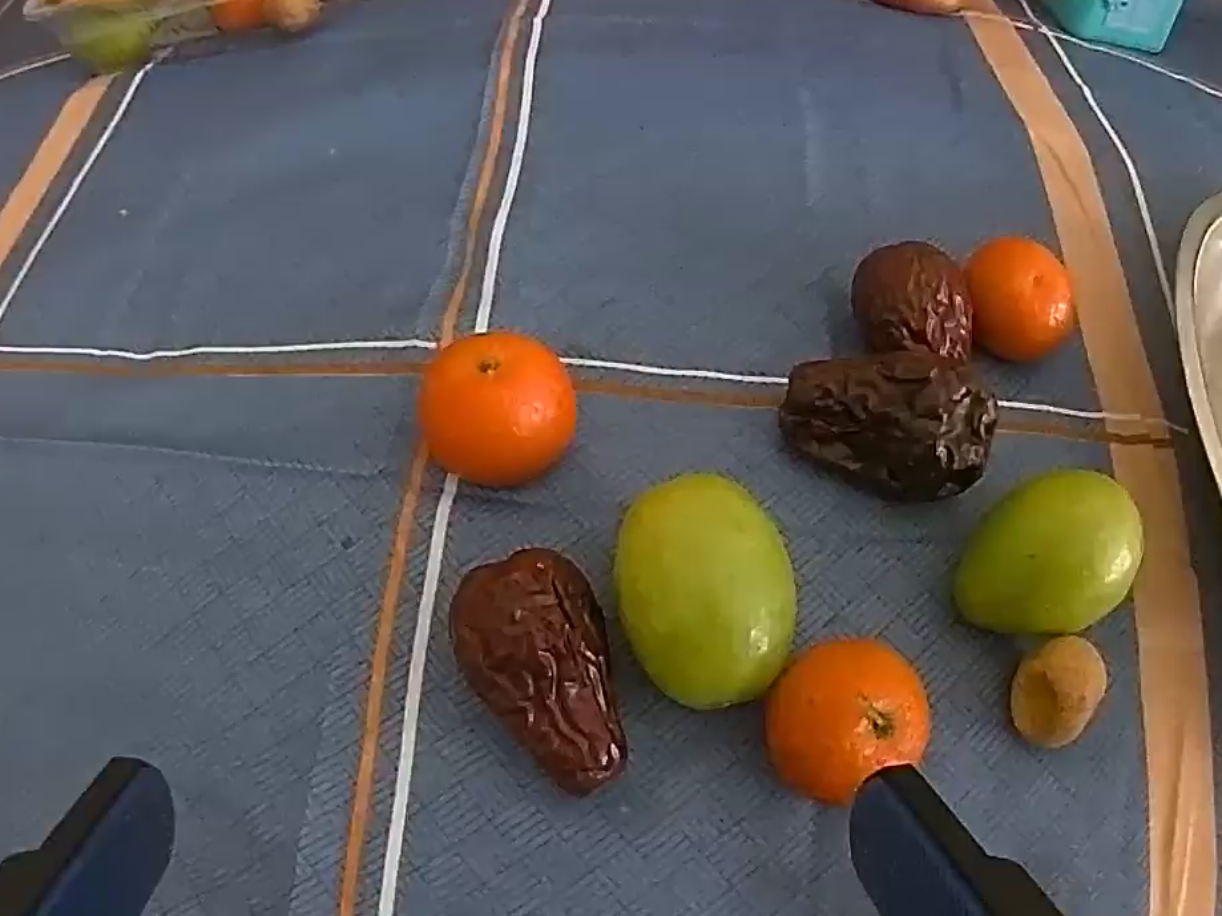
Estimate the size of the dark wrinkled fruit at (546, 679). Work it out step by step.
Real size: about 5.2 cm
Opposite edges: (501, 561), (589, 791)
Size in pixels = sqrt((589 - 501)^2 + (791 - 561)^2) = 246 px
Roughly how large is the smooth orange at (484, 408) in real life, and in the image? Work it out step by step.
Real size: about 3.8 cm
Opposite edges: (418, 408), (576, 408)
Size in pixels = 576 - 418 = 158 px
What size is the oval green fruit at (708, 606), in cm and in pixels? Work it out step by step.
Real size: about 4.8 cm
Opposite edges: (679, 478), (731, 703)
Size in pixels = sqrt((731 - 679)^2 + (703 - 478)^2) = 231 px
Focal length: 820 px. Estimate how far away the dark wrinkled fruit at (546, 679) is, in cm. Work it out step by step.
Depth = focal length * real size / size in pixels = 820 * 5.2 / 246 = 17.3 cm
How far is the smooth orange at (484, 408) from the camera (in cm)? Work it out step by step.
Depth = focal length * real size / size in pixels = 820 * 3.8 / 158 = 19.7 cm
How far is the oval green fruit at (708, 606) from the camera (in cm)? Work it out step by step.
Depth = focal length * real size / size in pixels = 820 * 4.8 / 231 = 17.0 cm
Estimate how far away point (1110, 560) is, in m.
0.149
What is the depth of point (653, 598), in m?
0.164
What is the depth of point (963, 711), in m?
0.169
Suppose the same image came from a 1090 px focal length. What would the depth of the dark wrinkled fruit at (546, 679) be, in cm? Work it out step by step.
Depth = focal length * real size / size in pixels = 1090 * 5.2 / 246 = 23.0 cm
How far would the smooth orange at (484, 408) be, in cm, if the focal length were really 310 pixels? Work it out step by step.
Depth = focal length * real size / size in pixels = 310 * 3.8 / 158 = 7.5 cm
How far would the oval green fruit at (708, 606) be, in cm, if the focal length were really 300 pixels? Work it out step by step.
Depth = focal length * real size / size in pixels = 300 * 4.8 / 231 = 6.2 cm
